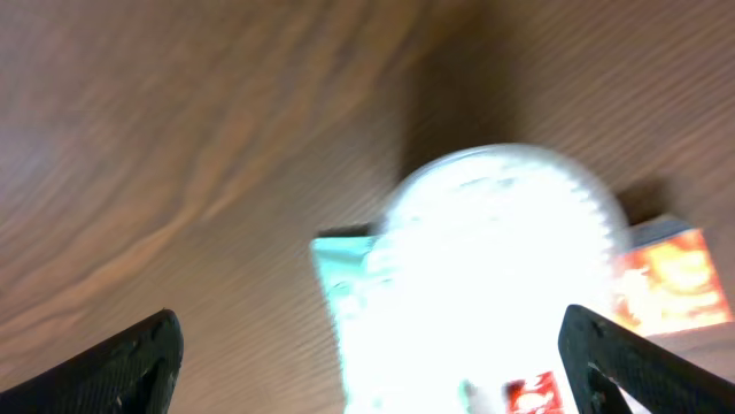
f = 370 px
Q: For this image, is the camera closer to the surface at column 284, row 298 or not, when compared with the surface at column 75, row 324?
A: yes
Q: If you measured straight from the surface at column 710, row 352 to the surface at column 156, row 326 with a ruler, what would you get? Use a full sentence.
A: The surface at column 710, row 352 and the surface at column 156, row 326 are 278mm apart.
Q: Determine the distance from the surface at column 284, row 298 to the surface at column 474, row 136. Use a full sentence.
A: The segment joining the surface at column 284, row 298 and the surface at column 474, row 136 has a length of 159mm.
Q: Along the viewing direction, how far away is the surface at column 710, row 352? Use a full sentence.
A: The distance from the camera to the surface at column 710, row 352 is 208mm.
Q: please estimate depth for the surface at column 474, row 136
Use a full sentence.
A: Along the camera's viewing axis, the surface at column 474, row 136 is 194mm out.
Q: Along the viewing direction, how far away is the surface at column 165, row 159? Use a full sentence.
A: The estimated depth of the surface at column 165, row 159 from the camera is 233mm.
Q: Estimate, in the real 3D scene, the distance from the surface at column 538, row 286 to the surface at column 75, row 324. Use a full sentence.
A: The surface at column 75, row 324 lies at a distance from the surface at column 538, row 286 of about 343mm.
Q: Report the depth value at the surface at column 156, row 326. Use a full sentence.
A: The camera sees the surface at column 156, row 326 at a depth of 85mm.
